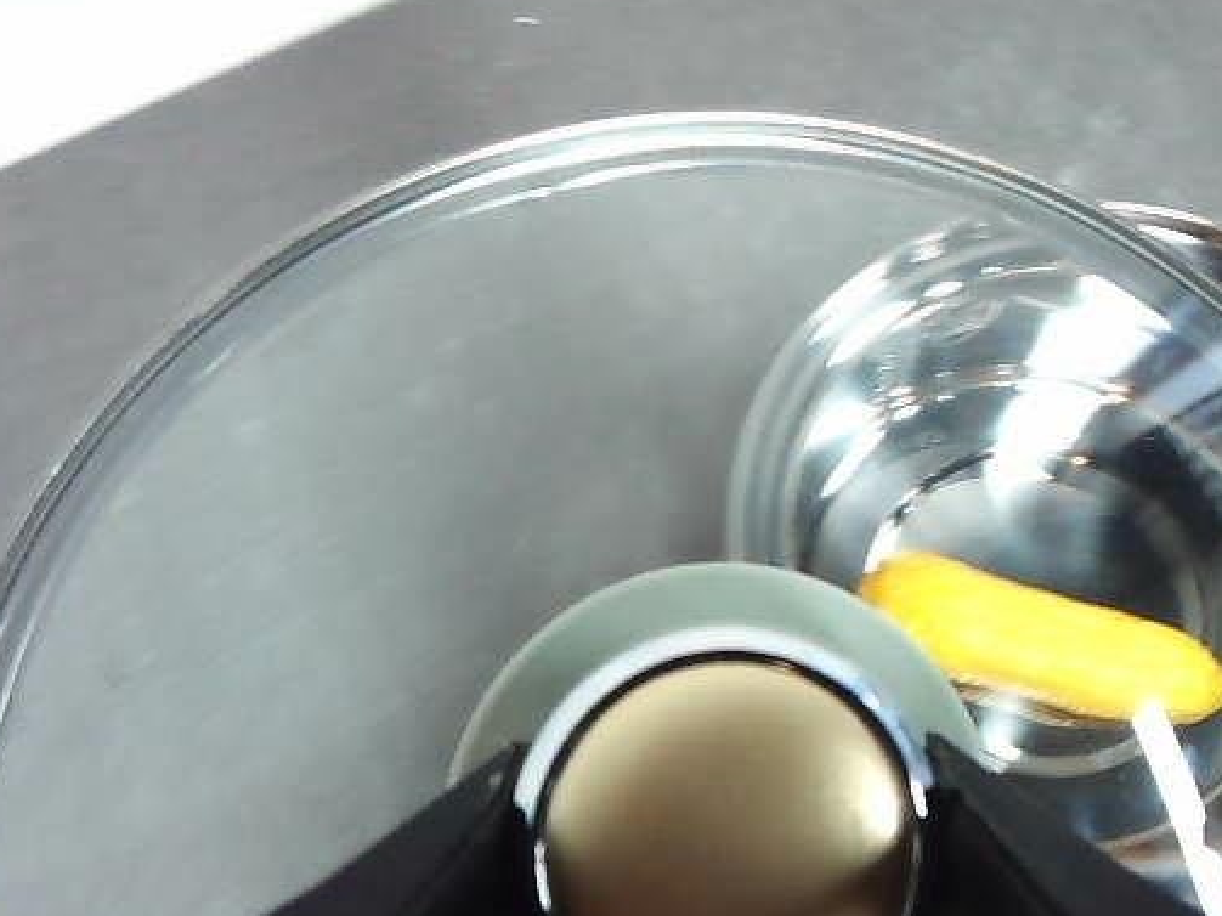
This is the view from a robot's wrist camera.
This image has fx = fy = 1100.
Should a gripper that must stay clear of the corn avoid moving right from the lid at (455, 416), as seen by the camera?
yes

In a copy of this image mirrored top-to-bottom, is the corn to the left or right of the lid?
right

